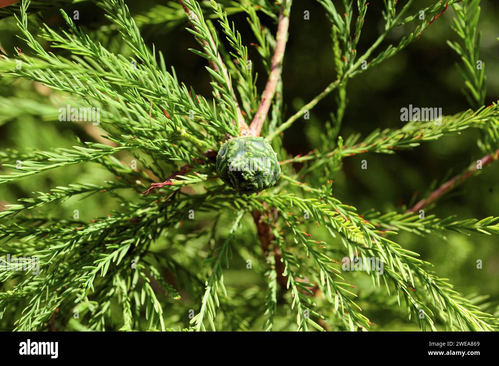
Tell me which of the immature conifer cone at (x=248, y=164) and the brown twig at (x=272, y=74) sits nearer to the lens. the immature conifer cone
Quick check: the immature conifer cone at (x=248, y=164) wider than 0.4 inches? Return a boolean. true
